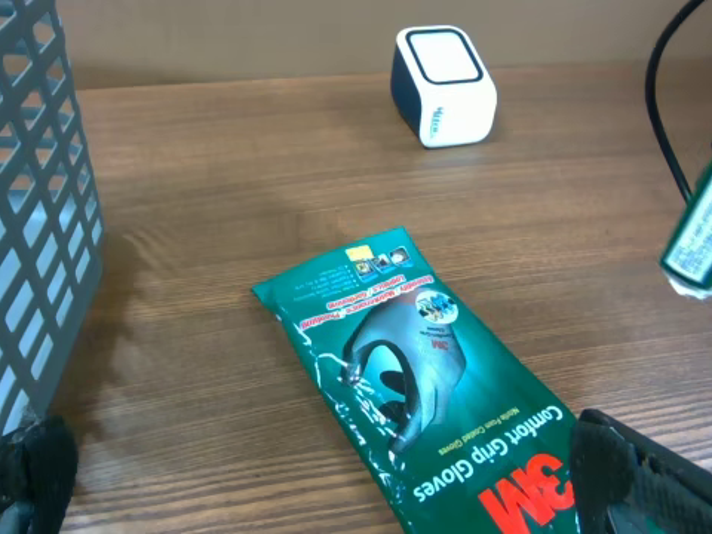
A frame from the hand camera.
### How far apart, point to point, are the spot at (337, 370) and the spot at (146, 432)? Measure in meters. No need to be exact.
Approximately 0.12 meters

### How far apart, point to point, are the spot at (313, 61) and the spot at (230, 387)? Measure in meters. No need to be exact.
Approximately 0.47 meters

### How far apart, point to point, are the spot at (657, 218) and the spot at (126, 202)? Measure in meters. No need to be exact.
Approximately 0.51 meters

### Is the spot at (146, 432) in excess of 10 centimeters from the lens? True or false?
True

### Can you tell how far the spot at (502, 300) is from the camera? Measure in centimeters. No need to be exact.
Approximately 39 centimeters

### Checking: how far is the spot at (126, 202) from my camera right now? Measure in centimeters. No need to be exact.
Approximately 43 centimeters

